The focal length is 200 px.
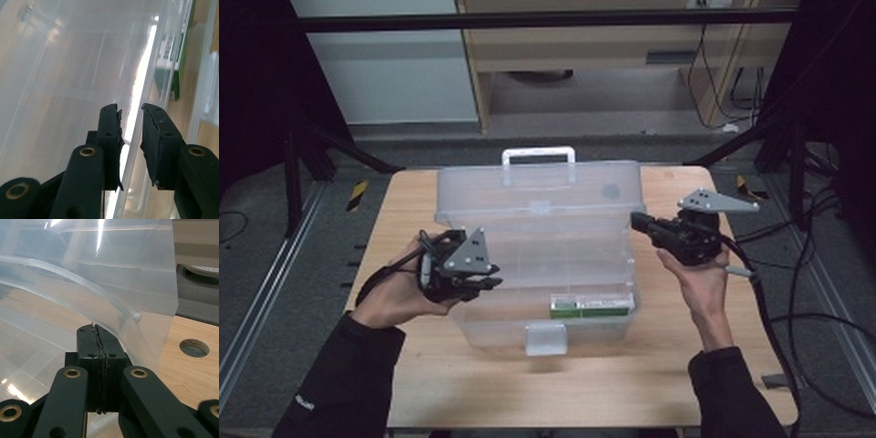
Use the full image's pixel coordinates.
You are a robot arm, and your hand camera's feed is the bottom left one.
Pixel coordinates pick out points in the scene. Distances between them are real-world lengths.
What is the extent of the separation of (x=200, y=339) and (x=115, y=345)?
37.2cm

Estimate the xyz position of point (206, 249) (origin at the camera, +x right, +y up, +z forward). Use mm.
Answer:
(561, 464, 1268)

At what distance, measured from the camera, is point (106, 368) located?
83mm

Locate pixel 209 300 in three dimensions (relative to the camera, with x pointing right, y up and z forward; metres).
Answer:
(0.725, 0.206, 1.599)

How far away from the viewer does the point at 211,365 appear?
1.222 ft

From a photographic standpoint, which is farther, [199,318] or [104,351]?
[199,318]

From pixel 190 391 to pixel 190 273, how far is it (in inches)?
72.25

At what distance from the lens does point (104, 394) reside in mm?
86

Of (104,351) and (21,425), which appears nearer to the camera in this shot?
(21,425)

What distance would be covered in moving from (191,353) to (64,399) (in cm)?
37.6

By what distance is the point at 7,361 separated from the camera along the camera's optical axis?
0.348m

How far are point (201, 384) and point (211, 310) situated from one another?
51.20 inches

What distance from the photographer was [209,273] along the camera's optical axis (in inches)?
69.39

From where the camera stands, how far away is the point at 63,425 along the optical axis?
0.049 metres

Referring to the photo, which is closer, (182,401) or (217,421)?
(217,421)

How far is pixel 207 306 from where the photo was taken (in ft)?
5.078

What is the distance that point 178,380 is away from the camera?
0.348 meters

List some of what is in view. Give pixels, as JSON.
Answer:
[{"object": "raised lid", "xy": [66, 256]}]
